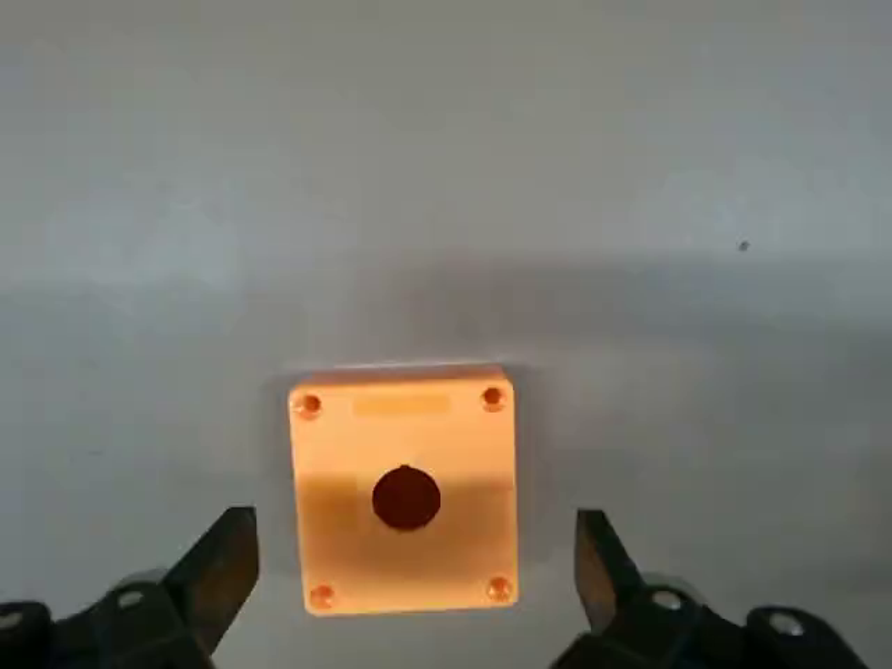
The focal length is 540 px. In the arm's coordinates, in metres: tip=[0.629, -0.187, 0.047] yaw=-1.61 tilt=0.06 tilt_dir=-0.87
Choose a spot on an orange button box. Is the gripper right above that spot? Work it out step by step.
Orange button box: at (402, 489)
Spot straight below the gripper: (421, 493)
Gap right in the image ≈ -0.006 m
Gap up in the image ≈ 0.001 m
Image right, in the arm's axes = (cos(yaw), sin(yaw)) = (cos(-1.61), sin(-1.61)) = (-0.039, -0.999)
Image up, in the arm's axes = (-sin(yaw), cos(yaw)) = (0.999, -0.039)
Move = gap right · image right + gap up · image up = -0.006 · (-0.039, -0.999) + 0.001 · (0.999, -0.039) = (0.001, 0.006) m
Target = tip + move = (0.629, -0.187) + (0.001, 0.006) = (0.630, -0.181) m
Distance to move = √(0.001² + 0.006²) = 0.006 m
Lined up (within 0.02 m)? 0.006 < 0.02, so yes
